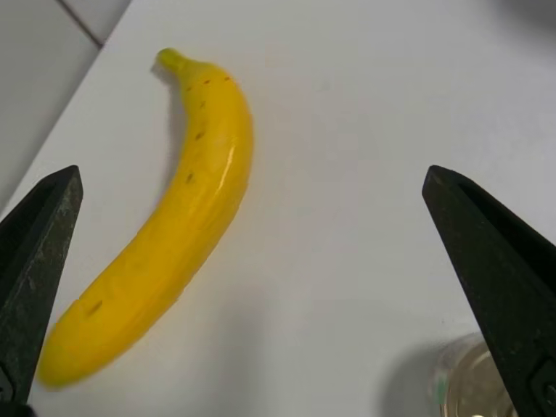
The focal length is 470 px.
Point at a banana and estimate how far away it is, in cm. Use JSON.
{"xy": [133, 293], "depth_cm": 22.7}
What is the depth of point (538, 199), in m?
0.229
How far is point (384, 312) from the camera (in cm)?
23.4
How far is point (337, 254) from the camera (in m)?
0.247
